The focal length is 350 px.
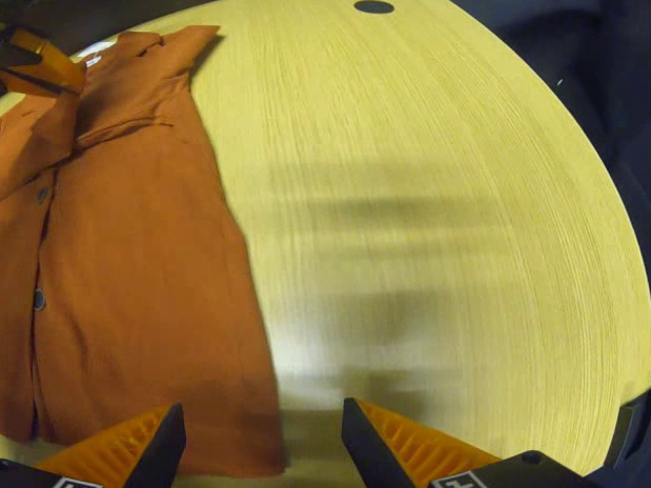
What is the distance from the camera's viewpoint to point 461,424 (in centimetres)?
18.3

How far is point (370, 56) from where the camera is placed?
0.313m

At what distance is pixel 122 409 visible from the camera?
188mm

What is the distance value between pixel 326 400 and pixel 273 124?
25.5cm

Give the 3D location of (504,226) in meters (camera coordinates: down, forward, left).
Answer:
(-0.016, 0.231, -0.137)

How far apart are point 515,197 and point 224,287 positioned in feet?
0.780

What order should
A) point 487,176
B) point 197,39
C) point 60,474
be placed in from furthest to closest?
point 197,39, point 487,176, point 60,474

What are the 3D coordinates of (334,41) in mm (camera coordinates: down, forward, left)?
(-267, 330, -24)

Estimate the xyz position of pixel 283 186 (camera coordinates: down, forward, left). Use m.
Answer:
(-0.051, 0.259, 0.032)

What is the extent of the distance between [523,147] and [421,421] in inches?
10.27

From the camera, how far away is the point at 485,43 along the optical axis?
0.315 m

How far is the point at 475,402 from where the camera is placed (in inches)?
7.40

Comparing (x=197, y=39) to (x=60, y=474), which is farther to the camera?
(x=197, y=39)

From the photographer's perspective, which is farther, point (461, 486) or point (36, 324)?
point (36, 324)

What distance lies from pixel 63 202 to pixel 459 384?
0.392 meters

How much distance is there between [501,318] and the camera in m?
0.207

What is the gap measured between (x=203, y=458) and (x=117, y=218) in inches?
9.15

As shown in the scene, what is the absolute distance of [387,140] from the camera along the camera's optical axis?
10.50 inches

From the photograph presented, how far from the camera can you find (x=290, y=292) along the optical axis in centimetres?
22.7

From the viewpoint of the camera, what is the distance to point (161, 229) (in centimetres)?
24.5

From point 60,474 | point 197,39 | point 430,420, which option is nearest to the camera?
point 60,474

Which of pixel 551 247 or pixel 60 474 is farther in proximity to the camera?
pixel 551 247

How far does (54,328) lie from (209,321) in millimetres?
155
